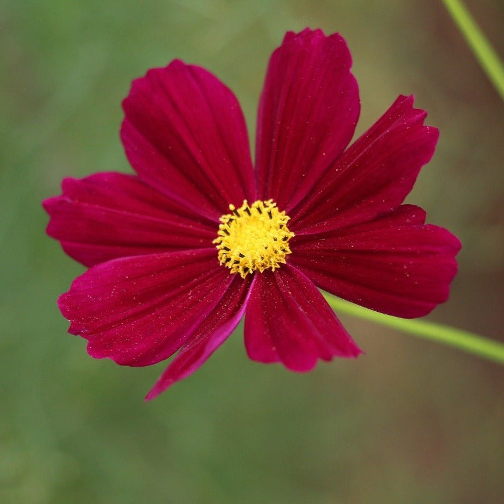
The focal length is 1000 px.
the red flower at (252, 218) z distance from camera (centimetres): 17.2
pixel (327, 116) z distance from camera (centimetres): 16.1
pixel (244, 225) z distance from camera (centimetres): 17.2
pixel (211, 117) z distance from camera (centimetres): 17.1
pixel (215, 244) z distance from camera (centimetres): 17.5
